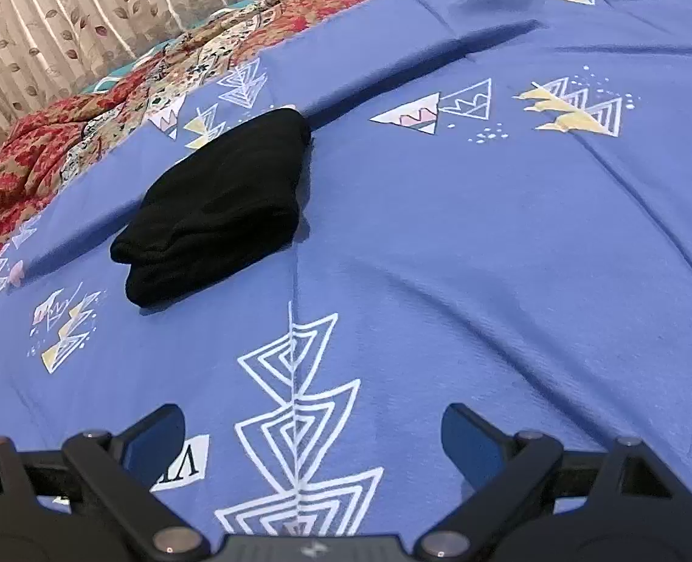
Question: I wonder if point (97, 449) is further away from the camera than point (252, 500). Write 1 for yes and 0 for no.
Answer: 0

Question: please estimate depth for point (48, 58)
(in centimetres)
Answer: 100.4 cm

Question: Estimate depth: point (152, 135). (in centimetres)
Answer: 61.7 cm

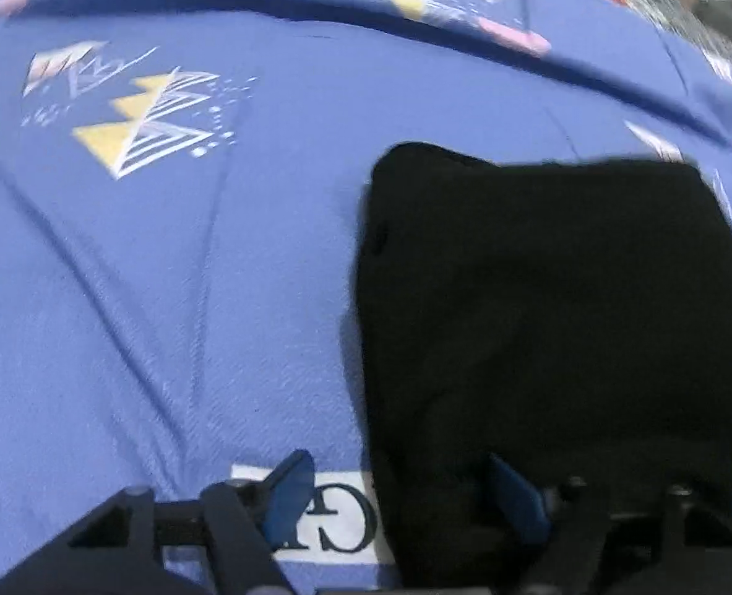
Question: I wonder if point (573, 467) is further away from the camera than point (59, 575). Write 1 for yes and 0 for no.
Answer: 1

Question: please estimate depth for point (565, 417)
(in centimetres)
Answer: 12.7 cm

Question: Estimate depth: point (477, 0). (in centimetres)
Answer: 42.4 cm

